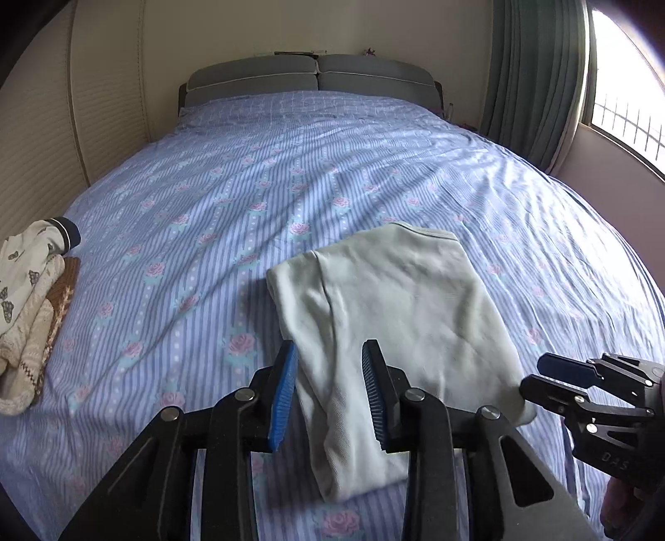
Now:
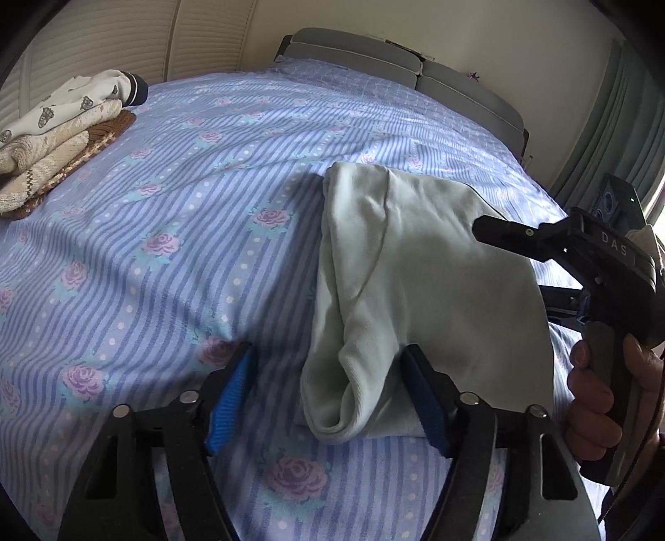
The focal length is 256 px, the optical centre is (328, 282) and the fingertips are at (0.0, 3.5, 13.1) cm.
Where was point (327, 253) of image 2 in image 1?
[296, 365]
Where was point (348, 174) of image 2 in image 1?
[285, 277]
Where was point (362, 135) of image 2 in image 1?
[283, 197]
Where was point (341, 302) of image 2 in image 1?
[320, 402]
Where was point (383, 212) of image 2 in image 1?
[326, 301]
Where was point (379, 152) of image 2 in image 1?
[304, 211]
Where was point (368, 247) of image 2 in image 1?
[324, 347]
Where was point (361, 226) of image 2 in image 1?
[313, 327]
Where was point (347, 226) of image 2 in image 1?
[303, 333]
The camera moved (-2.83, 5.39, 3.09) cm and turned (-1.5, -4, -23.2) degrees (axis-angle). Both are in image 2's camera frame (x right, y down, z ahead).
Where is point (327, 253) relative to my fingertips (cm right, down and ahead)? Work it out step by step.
Match in image 1: (296, 365)
Lens distortion: small
Corrected for the turn = (296, 365) rotated by (1.5, 4, 23.2) degrees = (286, 342)
Disparity in y = 342 - 253 = 89 px
Pixels from centre = 342 - 282 = 60 px
Depth = (focal length * move down - pixels from centre * move ahead) / disparity = (256 * 5.39 - 60 * 3.09) / 89 = (1379.84 - 185.4) / 89 = 1194.44 / 89 = 13.4 cm
Right of the camera = (x - centre x) * depth / focal length = (327 - 328) * 13.4 / 256 = -0.1 cm
Down from the camera = (y - centre y) * depth / focal length = (253 - 282) * 13.4 / 256 = -1.5 cm
Offset = (right, down, depth) - fingertips = (-0.1, -1.5, 13.4) - (0.0, 3.5, 13.1) = (-0.1, -5.0, 0.3) cm
Is that point where the fingertips would close? no
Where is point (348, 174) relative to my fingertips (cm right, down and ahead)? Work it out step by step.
Match in image 1: (285, 277)
Lens distortion: small
Corrected for the turn = (285, 277) rotated by (1.5, 4, 23.2) degrees = (309, 258)
Disparity in y = 258 - 174 = 84 px
Pixels from centre = 258 - 282 = -24 px
Depth = (focal length * move down - pixels from centre * move ahead) / disparity = (256 * 5.39 - (-24) * 3.09) / 84 = (1379.84 - (-74.16)) / 84 = 1454 / 84 = 17.3 cm
Right of the camera ≈ 1.4 cm
Down from the camera ≈ -7.8 cm
Offset = (right, down, depth) - fingertips = (1.4, -7.8, 17.3) - (0.0, 3.5, 13.1) = (1.4, -11.3, 4.2) cm
Is that point where the fingertips would close? no
